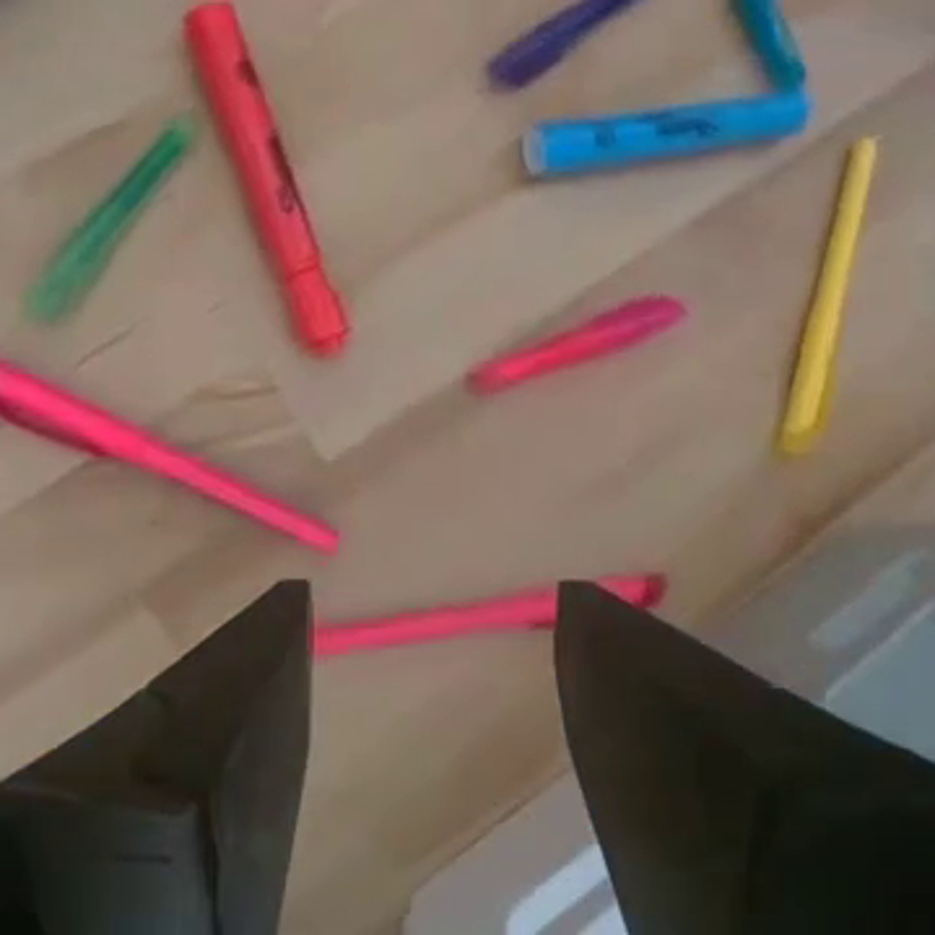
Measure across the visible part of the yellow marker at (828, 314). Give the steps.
Real span ≈ 13.9 cm
Edges: (795, 454), (872, 138)
Span in the image = √((872 − 795)² + (454 − 138)²) = 325 px
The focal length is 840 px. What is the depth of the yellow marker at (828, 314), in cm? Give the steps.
Depth = focal length × real span / span in the image = 840 × 13.9 / 325 = 35.9 cm
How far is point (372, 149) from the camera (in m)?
0.305
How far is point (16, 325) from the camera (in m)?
0.276
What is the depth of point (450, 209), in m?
0.311
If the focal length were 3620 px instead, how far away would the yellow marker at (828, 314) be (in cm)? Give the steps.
Depth = focal length × real span / span in the image = 3620 × 13.9 / 325 = 154.8 cm
